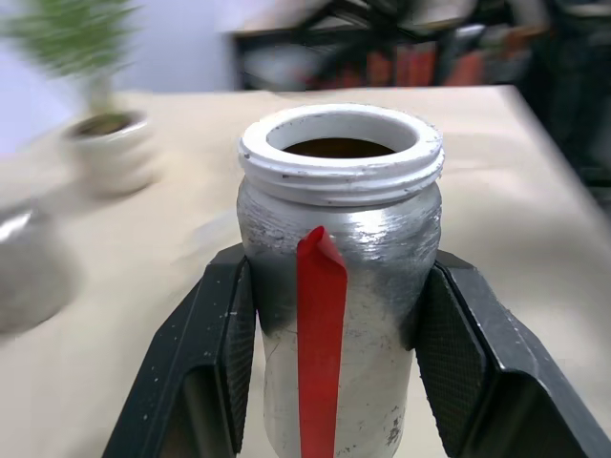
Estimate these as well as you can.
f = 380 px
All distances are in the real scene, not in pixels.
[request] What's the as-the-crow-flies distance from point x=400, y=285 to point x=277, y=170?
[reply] Around 3 centimeters, point to point.
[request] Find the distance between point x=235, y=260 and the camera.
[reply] It's about 8 centimeters away.
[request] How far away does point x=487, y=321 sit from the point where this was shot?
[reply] Looks like 6 centimeters.
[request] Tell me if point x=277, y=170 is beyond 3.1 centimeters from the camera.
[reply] yes
